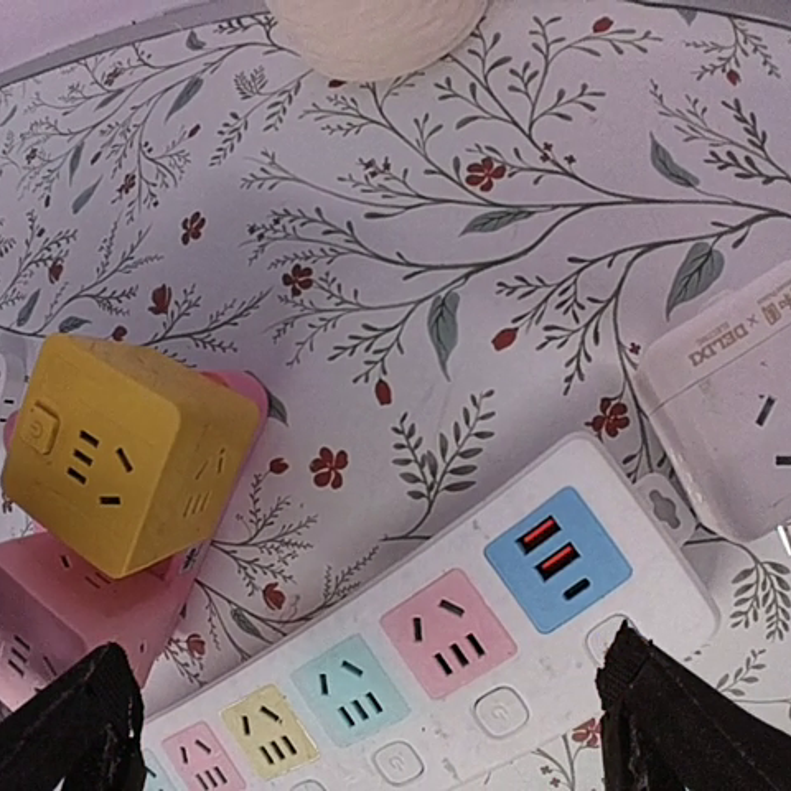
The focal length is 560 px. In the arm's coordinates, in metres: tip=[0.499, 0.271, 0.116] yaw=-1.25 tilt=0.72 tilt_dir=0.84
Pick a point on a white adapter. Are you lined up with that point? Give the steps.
White adapter: at (760, 394)
Going straight down, the gripper lands at: (466, 599)
Offset right in the image ≈ 0.084 m
Offset up in the image ≈ 0.052 m
Image right, in the arm's axes = (cos(yaw), sin(yaw)) = (cos(-1.25), sin(-1.25)) = (0.315, -0.949)
Image up, in the arm's axes = (-sin(yaw), cos(yaw)) = (0.949, 0.315)
Move = offset right · image right + offset up · image up = 0.084 · (0.315, -0.949) + 0.052 · (0.949, 0.315) = (0.076, -0.063) m
Target = tip + move = (0.499, 0.271) + (0.076, -0.063) = (0.575, 0.208) m
Length of the move = √(0.076² + (-0.063)²) = 0.099 m
Lined up (within 0.02 m)? 0.099 ≥ 0.02, so no
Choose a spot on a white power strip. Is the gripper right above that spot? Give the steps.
White power strip: at (460, 659)
Going straight down, the gripper lands at: (466, 599)
Offset right in the image ≈ -0.003 m
Offset up in the image ≈ -0.020 m
Image right, in the arm's axes = (cos(yaw), sin(yaw)) = (cos(-1.25), sin(-1.25)) = (0.315, -0.949)
Image up, in the arm's axes = (-sin(yaw), cos(yaw)) = (0.949, 0.315)
Move = offset right · image right + offset up · image up = -0.003 · (0.315, -0.949) + (-0.020) · (0.949, 0.315) = (-0.020, -0.003) m
Target = tip + move = (0.499, 0.271) + (-0.020, -0.003) = (0.479, 0.268) m
Length of the move = √((-0.020)² + (-0.003)²) = 0.02022 m
Lined up (within 0.02 m)? 0.02022 ≥ 0.02, so no
